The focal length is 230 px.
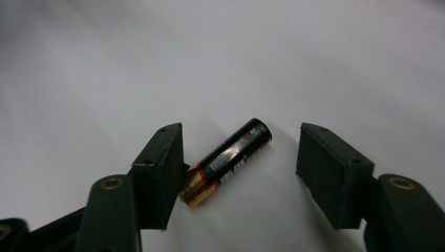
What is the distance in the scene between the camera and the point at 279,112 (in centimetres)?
12.0

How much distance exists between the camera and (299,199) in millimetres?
99

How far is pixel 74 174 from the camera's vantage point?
11.7 centimetres

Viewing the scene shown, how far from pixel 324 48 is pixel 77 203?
6.22 inches

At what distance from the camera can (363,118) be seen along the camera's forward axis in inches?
4.44

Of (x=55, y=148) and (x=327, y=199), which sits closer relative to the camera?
(x=327, y=199)

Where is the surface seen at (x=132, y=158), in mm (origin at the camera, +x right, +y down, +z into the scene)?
(-46, 17, 117)

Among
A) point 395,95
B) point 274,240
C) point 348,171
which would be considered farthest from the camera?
point 395,95

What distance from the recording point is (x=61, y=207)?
109 mm

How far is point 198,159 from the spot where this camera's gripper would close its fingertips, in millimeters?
23

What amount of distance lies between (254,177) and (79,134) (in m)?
0.10

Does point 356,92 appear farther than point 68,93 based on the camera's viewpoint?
No

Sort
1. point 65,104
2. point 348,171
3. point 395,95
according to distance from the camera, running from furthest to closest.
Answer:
point 65,104, point 395,95, point 348,171

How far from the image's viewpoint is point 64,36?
0.17 m

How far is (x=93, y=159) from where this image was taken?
0.12 meters

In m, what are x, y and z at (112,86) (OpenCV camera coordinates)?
(-0.068, -0.024, 0.141)

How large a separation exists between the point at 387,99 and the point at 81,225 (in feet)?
0.45

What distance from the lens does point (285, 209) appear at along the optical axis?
98 mm

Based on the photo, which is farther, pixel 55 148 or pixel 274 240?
pixel 55 148

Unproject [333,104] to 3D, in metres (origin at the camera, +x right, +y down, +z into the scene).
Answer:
(0.058, -0.011, 0.118)

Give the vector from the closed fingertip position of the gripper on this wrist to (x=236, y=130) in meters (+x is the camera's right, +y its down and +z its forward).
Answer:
(-0.001, -0.004, 0.005)

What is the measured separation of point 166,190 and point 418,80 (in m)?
0.14

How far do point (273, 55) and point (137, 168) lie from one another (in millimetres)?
108

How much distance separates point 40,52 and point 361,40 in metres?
0.22

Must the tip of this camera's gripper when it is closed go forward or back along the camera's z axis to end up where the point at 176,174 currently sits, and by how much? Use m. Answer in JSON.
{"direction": "back", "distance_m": 0.031}

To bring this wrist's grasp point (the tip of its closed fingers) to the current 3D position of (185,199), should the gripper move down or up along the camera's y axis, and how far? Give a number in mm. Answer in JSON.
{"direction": "down", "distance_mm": 25}

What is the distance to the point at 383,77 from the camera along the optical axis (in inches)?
4.82
